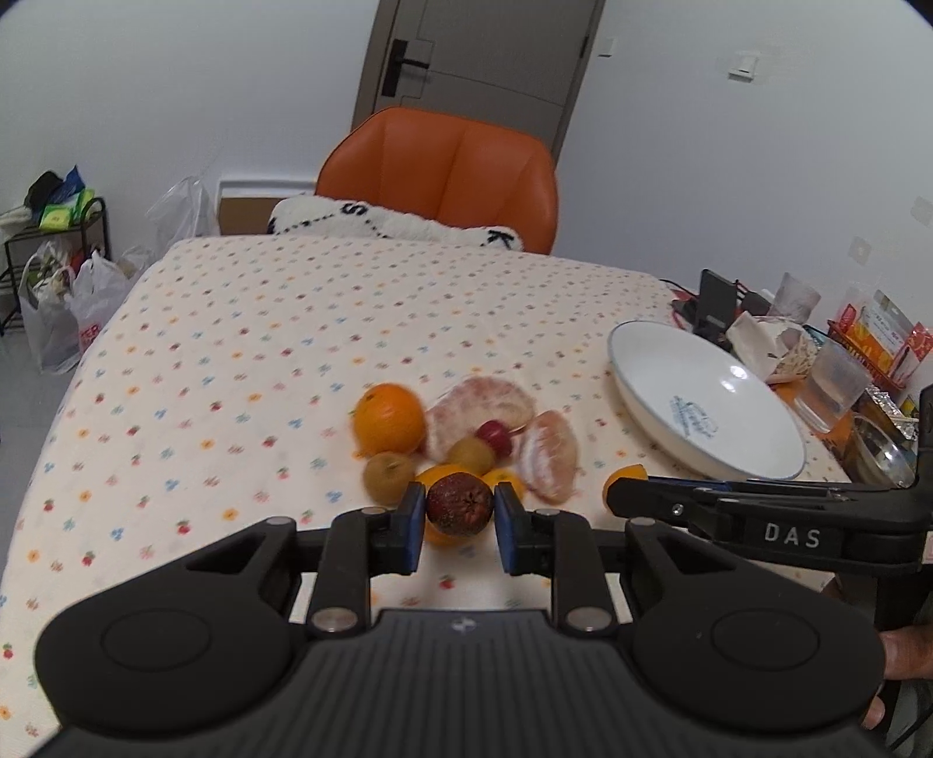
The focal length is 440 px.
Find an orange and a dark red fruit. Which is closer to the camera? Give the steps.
Orange: pixel (386, 414), depth ≈ 22.5 cm
Dark red fruit: pixel (458, 498), depth ≈ 14.2 cm
Compare the depths: 14.2 < 22.5
Closer to the camera: dark red fruit
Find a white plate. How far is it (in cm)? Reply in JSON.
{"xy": [685, 390], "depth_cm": 37.8}
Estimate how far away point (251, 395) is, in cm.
25.4
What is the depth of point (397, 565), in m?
0.102
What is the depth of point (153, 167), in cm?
118.9
